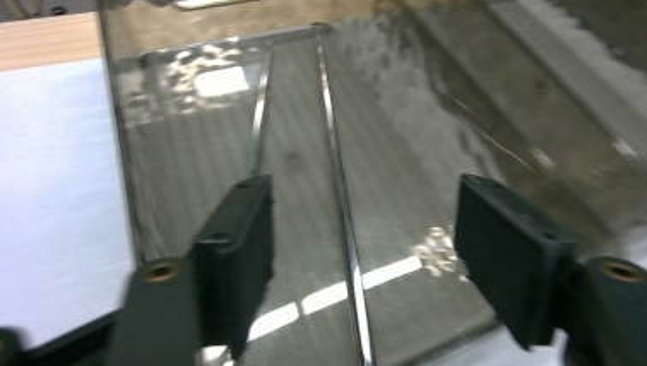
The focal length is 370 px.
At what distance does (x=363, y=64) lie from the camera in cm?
26.8

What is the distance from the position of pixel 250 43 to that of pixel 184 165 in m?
0.123

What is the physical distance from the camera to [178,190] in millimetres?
215

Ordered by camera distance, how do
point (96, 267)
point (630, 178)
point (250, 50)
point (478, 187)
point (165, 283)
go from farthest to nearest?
1. point (250, 50)
2. point (96, 267)
3. point (630, 178)
4. point (478, 187)
5. point (165, 283)

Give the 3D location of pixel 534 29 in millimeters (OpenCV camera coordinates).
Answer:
(195, -141, 331)

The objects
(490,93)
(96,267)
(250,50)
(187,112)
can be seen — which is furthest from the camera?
(250,50)

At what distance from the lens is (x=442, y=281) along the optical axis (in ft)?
0.640

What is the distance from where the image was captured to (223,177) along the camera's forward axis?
22.1cm

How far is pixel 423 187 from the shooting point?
22.6 centimetres

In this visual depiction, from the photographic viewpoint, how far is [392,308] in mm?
185

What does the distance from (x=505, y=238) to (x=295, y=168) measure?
0.161 meters

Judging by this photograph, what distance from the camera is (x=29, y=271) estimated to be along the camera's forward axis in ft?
0.609

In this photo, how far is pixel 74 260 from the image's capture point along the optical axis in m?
0.190

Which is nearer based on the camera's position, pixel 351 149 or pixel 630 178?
pixel 630 178

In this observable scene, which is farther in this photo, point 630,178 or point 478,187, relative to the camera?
point 630,178

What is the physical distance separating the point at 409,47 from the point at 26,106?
9.63 inches

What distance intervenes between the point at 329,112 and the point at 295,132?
0.098ft

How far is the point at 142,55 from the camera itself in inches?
10.83

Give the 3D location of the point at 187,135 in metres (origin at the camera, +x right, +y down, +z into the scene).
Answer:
(-0.086, -0.030, 0.237)

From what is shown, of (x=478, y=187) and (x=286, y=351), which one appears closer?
(x=478, y=187)

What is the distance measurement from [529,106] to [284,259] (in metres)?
0.153

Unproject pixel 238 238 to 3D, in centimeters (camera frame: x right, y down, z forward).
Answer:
(-1.6, 1.1, 7.2)

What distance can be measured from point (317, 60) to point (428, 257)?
0.559ft
